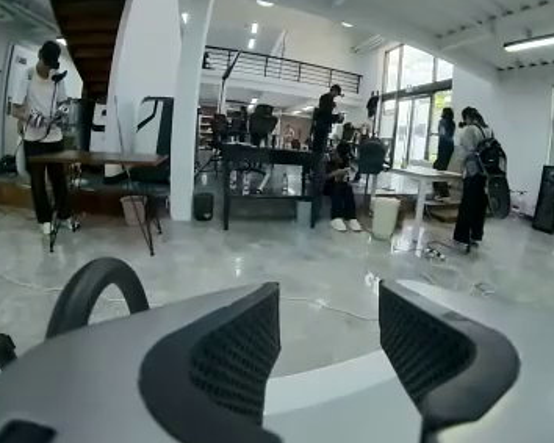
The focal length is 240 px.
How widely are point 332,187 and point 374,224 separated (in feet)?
2.238

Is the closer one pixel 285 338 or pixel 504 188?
pixel 285 338

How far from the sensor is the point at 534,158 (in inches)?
101.55

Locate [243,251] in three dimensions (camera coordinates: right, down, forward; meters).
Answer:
(-0.294, 0.260, 2.142)

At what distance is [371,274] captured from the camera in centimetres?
180.7

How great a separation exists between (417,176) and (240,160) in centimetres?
187.0

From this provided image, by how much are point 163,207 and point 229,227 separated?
2.813 ft

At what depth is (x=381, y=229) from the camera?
2500mm

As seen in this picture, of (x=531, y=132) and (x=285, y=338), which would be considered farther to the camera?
(x=531, y=132)

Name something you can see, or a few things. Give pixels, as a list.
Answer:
- spout (93,295)

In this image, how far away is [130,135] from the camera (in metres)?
2.696

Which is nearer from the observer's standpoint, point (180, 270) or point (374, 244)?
point (180, 270)

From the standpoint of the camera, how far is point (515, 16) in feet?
3.840

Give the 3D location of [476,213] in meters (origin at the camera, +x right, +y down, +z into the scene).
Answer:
(2.067, 0.014, 1.959)

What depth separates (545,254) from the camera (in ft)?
5.697

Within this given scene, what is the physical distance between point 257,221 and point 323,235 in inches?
31.03

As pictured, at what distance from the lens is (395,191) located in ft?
11.140

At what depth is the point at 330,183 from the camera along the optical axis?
289.7 cm
